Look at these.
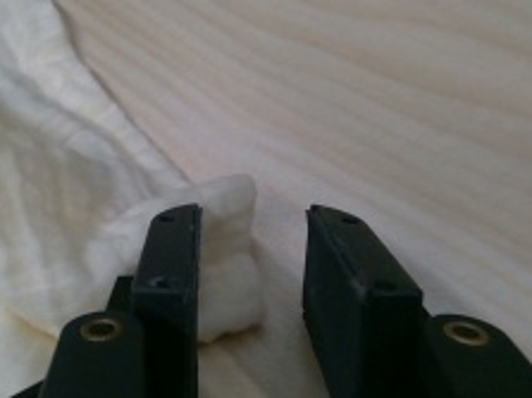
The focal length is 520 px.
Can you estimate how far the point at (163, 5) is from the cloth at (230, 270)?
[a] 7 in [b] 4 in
[b] 4 in
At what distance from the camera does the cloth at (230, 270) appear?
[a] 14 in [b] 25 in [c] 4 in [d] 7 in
[c] 4 in
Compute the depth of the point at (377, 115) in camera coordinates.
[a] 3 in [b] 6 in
[b] 6 in
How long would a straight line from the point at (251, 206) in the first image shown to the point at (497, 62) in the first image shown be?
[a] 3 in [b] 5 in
[a] 3 in
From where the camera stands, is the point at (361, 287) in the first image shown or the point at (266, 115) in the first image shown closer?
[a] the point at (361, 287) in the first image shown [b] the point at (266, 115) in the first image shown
[a] the point at (361, 287) in the first image shown
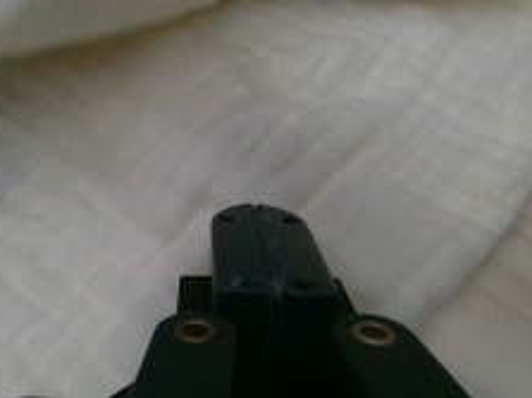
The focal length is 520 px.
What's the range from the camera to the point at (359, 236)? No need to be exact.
5 in
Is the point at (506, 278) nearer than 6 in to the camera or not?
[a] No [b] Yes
[b] Yes
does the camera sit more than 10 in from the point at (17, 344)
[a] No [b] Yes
[a] No
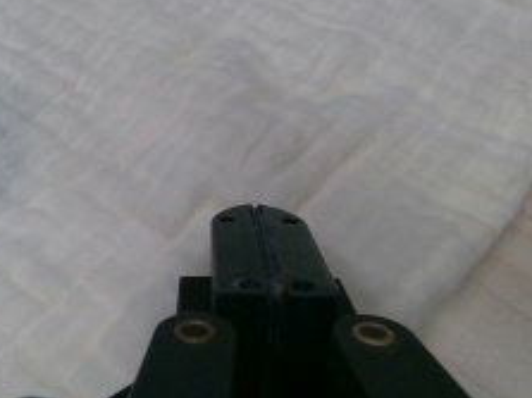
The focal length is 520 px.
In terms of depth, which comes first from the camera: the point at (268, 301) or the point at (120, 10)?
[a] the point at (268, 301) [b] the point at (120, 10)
[a] the point at (268, 301)
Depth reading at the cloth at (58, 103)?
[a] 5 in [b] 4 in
[a] 5 in
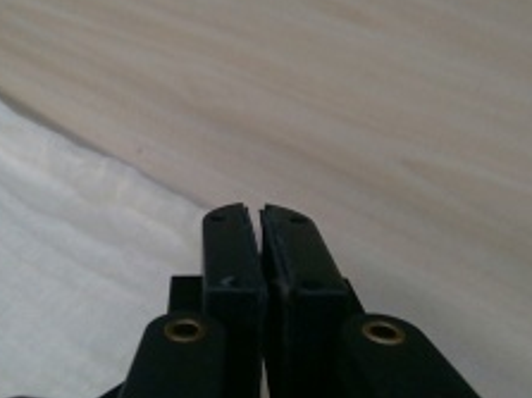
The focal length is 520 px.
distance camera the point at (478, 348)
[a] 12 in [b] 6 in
[b] 6 in
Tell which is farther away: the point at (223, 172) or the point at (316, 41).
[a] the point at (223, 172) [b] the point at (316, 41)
[b] the point at (316, 41)
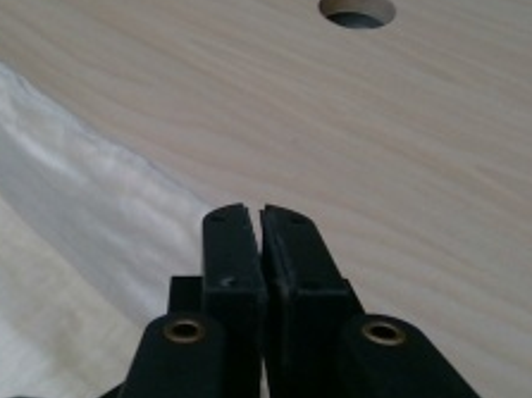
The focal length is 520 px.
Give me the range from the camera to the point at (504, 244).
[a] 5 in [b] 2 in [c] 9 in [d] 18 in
[c] 9 in
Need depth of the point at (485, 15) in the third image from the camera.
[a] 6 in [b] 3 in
[a] 6 in
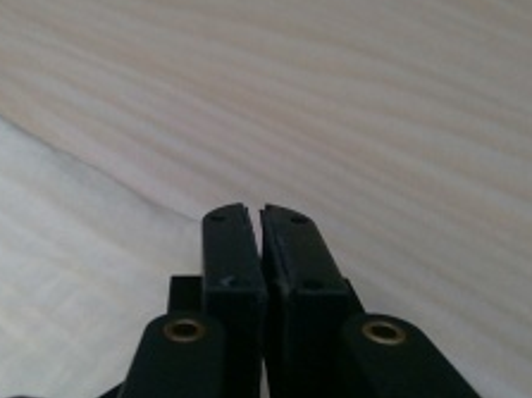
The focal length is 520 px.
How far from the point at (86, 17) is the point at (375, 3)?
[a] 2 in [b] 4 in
[b] 4 in
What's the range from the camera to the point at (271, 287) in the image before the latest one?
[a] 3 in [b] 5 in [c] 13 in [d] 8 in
[a] 3 in
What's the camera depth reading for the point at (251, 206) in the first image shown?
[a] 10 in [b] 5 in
[b] 5 in
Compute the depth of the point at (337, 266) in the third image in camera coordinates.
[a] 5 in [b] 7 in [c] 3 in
[a] 5 in
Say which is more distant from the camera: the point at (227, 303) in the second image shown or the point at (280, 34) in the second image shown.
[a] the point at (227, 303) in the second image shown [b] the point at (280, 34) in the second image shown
[b] the point at (280, 34) in the second image shown
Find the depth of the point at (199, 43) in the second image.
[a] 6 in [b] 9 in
[a] 6 in
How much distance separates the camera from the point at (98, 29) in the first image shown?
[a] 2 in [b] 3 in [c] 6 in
[c] 6 in
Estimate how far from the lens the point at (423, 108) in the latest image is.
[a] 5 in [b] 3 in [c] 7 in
[c] 7 in
